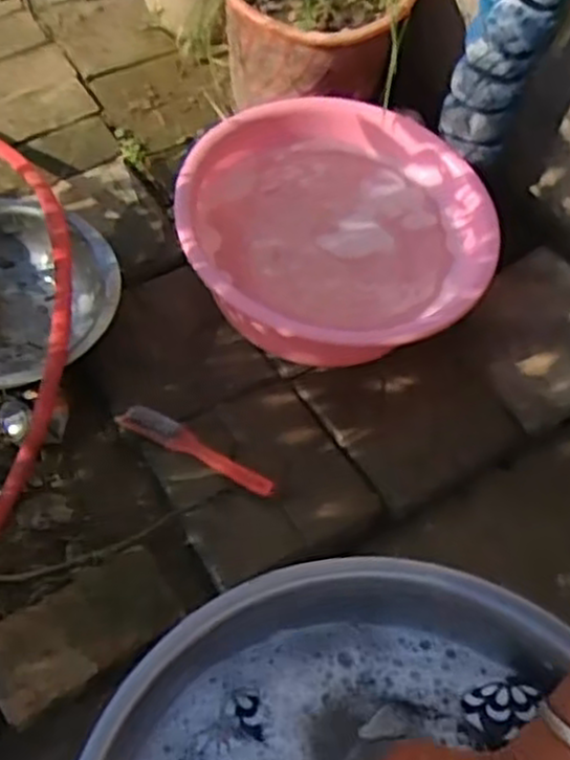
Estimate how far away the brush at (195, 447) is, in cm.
109.8
